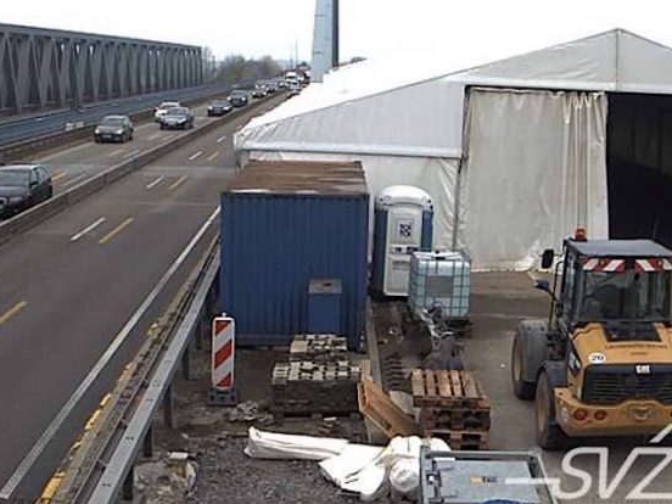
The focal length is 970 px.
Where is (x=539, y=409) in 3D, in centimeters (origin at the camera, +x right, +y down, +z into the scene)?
(248, 192, 1196)

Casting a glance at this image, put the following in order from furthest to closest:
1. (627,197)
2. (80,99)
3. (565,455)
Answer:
(80,99) > (627,197) > (565,455)

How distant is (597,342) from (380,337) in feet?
21.4

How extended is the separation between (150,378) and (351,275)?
4421 mm

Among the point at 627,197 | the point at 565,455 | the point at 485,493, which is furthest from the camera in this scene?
the point at 627,197

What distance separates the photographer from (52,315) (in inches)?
697

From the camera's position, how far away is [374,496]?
1011cm

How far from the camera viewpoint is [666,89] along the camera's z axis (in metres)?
21.8

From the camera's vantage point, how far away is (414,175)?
21962 millimetres

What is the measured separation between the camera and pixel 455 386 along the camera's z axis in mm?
11795

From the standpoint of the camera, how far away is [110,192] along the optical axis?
35247 mm

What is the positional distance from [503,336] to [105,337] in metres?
6.93

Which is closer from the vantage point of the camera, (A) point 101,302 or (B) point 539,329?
(B) point 539,329

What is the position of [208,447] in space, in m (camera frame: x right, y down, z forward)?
(-1.49, 2.29, 11.44)

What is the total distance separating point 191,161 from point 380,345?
105 feet

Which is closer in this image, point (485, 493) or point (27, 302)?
point (485, 493)

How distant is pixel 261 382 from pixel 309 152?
29.3 ft

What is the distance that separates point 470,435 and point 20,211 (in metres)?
21.1

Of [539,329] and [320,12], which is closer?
[539,329]

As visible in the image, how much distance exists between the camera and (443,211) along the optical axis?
22.3m

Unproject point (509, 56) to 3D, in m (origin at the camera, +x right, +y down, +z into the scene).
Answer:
(3.94, -4.45, 22.15)

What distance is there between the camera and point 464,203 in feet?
73.5

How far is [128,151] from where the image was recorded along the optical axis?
168 ft
